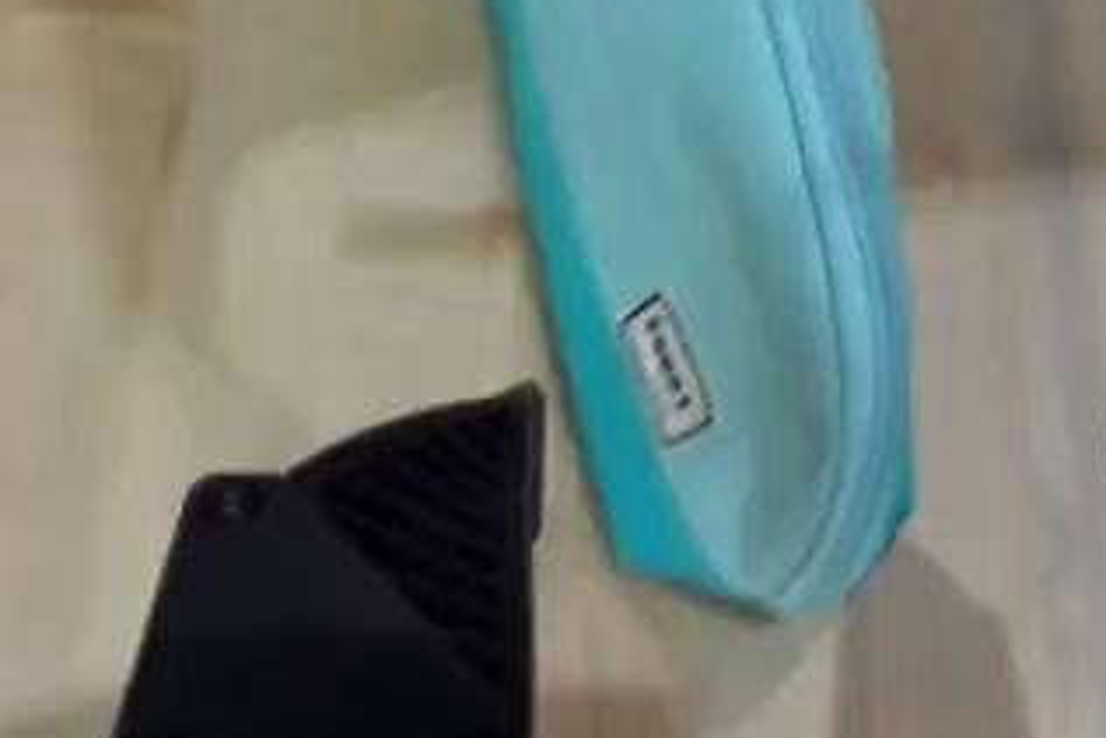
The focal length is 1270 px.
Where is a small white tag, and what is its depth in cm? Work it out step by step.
Position in the image: (656, 344)
Edge pixels: (641, 307), (692, 434)
Span in pixels = sqrt((692 - 641)**2 + (434 - 307)**2) = 137 px
Physical span ~ 3.0 cm
Distance = focal length * physical span / span in pixels = 1270 * 3.0 / 137 = 27.8 cm
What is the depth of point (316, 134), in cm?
33.4
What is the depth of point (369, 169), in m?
0.332
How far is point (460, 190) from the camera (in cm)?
33.4
